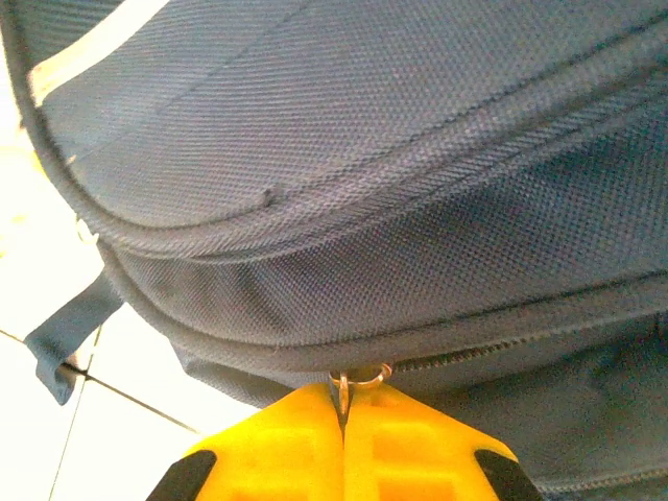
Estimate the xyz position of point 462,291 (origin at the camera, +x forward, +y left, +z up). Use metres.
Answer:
(0.066, -0.021, -0.006)

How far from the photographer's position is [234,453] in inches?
2.48

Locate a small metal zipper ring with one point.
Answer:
[360,378]

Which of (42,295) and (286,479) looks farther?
(42,295)

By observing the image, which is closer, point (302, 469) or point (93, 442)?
point (302, 469)

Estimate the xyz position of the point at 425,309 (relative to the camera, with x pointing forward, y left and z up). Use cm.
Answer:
(6.8, -1.5, -0.9)

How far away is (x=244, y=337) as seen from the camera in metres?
0.079

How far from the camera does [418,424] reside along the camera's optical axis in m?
0.071

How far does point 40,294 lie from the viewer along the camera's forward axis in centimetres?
23.4

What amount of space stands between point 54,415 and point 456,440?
0.803 ft

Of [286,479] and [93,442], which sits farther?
[93,442]

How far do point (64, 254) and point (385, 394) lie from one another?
221 millimetres

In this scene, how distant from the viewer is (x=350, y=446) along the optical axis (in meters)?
0.064

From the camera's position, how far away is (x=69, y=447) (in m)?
0.222

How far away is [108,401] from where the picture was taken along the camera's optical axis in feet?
0.711

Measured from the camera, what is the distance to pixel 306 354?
75 millimetres

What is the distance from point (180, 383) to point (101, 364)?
0.050 m
